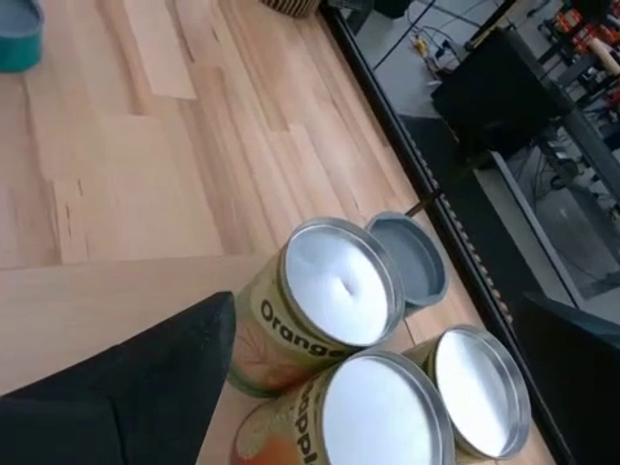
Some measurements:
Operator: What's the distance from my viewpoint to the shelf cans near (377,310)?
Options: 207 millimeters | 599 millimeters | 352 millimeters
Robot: 207 millimeters
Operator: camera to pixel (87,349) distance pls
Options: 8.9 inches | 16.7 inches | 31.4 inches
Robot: 8.9 inches
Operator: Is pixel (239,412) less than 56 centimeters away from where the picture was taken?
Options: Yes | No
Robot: Yes
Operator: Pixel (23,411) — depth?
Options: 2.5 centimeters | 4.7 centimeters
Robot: 4.7 centimeters
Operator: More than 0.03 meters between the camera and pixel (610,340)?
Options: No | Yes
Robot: Yes
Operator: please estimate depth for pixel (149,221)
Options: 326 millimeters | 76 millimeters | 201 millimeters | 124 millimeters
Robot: 326 millimeters
